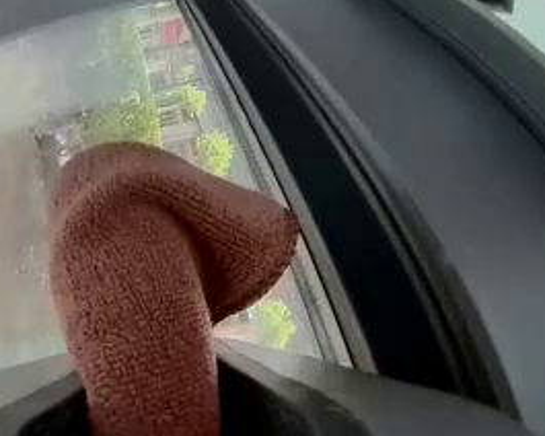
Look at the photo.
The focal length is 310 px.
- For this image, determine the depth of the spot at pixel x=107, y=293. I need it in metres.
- Depth: 0.064 m.
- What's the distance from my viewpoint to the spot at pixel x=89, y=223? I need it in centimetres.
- Approximately 6.5 cm.
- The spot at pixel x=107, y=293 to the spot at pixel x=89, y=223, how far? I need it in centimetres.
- Roughly 1.7 cm.
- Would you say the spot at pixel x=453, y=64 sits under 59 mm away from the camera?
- No
